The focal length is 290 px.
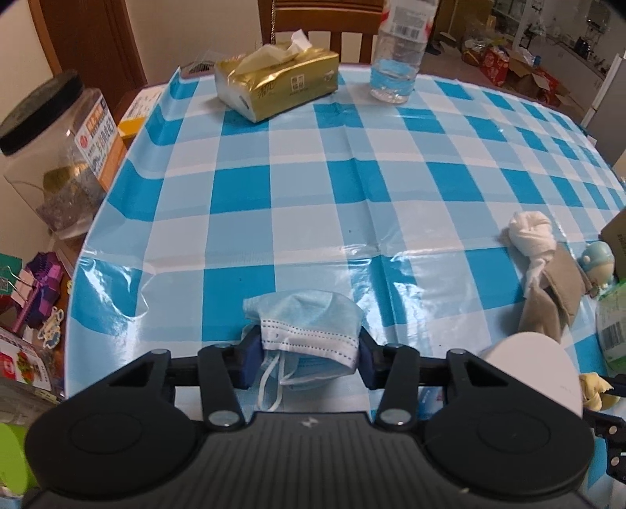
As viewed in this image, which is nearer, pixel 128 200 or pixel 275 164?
pixel 128 200

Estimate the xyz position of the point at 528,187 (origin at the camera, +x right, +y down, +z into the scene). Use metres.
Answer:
(0.267, -0.092, 0.275)

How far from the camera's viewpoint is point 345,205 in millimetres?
243

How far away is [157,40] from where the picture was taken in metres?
1.212

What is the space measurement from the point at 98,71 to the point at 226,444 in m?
1.935

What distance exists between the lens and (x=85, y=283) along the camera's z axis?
0.162 metres

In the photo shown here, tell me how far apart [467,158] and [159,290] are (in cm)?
34.0

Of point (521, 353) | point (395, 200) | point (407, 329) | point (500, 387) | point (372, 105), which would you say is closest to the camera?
point (500, 387)

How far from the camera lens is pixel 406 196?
251 mm

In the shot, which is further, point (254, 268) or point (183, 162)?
point (183, 162)

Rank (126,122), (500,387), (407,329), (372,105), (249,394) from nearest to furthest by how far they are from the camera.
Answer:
(500,387) → (249,394) → (407,329) → (126,122) → (372,105)

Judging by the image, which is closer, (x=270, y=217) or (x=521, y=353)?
(x=521, y=353)

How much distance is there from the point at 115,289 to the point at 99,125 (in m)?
0.138

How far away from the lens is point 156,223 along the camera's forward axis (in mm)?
230

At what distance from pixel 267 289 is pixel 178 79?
368 mm

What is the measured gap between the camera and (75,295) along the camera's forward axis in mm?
151

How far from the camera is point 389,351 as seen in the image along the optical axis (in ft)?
0.338

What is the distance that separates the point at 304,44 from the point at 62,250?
0.364m

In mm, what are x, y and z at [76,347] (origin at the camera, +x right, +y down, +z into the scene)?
(-146, 53, 132)

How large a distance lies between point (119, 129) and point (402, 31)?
1.124 ft

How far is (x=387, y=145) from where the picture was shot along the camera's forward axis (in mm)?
287

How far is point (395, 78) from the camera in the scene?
29.9cm

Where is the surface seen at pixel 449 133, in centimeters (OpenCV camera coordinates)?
(17.4, -16.1, 30.9)
